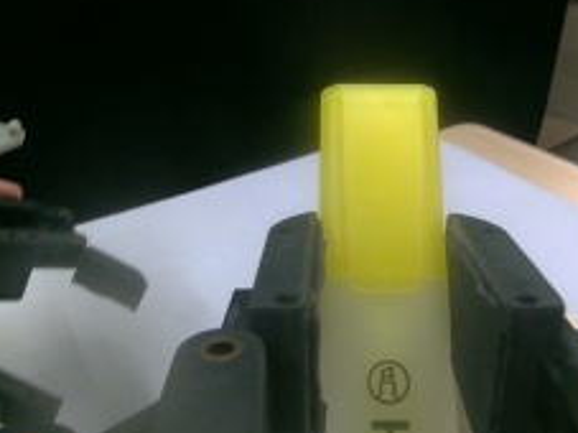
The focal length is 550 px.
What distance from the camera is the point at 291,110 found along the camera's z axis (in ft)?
3.575

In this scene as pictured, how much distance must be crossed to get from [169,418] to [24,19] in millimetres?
919

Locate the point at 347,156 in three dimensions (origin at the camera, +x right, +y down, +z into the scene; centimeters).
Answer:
(1.0, -1.0, 8.9)

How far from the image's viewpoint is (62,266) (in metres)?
0.308

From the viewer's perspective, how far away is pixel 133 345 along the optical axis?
1.183ft

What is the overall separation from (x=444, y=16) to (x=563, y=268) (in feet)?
3.085

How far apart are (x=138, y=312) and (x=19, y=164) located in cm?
62.8

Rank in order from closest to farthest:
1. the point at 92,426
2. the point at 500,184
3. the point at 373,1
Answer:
the point at 92,426 < the point at 500,184 < the point at 373,1

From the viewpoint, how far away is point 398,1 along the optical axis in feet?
3.625

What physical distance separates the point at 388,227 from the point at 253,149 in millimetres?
1009

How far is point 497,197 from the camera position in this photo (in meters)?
0.467

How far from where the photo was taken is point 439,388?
7.7 cm

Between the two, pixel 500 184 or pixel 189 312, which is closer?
pixel 189 312

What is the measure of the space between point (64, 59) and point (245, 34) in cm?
30.4

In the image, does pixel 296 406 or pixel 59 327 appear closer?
pixel 296 406

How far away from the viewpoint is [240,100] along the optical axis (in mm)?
1038

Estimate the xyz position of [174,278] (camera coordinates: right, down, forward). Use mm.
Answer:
(-84, 47, 417)

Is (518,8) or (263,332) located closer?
(263,332)

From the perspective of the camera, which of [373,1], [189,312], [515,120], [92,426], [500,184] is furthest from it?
[515,120]

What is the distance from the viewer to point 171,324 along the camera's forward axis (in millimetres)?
374

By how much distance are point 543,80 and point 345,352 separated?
143.4cm

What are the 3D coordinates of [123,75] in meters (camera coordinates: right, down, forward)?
(-0.268, -0.231, 0.931)

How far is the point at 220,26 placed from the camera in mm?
975
